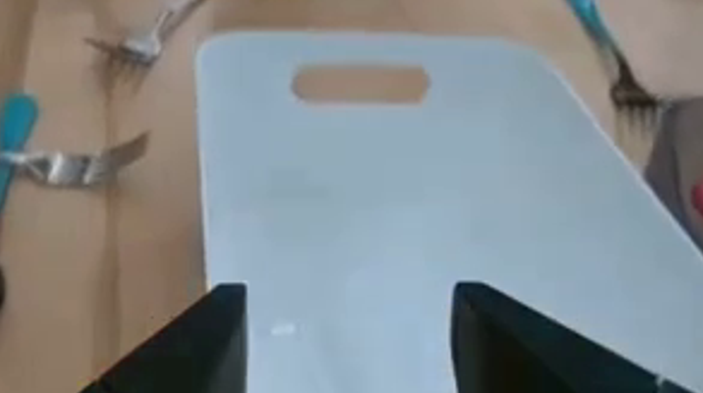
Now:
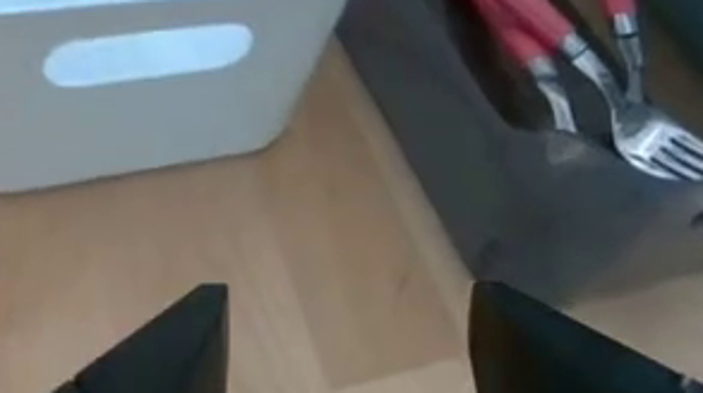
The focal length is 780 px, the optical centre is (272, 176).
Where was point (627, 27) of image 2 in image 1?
out of view
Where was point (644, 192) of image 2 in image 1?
out of view
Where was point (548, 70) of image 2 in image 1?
out of view
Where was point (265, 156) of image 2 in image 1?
out of view
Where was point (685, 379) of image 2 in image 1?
on the gripper
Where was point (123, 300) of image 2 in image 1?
out of view
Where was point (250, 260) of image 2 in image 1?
out of view
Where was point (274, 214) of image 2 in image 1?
out of view
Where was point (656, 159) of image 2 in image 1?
out of view
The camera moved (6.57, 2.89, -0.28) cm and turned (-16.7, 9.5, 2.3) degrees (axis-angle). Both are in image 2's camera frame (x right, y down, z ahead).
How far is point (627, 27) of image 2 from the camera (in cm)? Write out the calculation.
Match in image 1: out of view, so can't triangulate
Depth ≈ 30.5 cm
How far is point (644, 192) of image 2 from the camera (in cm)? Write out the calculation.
Match in image 1: out of view, so can't triangulate
Depth ≈ 20.9 cm
